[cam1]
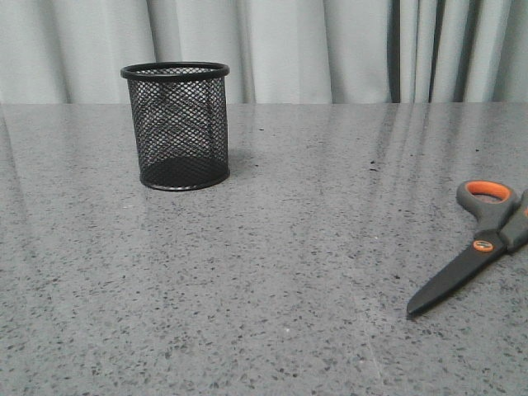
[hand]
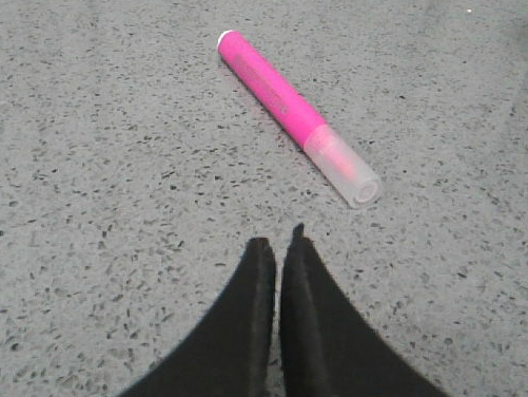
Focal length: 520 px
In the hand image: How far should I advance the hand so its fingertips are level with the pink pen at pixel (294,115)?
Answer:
approximately 11.7 cm
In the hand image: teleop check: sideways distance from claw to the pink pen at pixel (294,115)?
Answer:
right: 0.8 cm
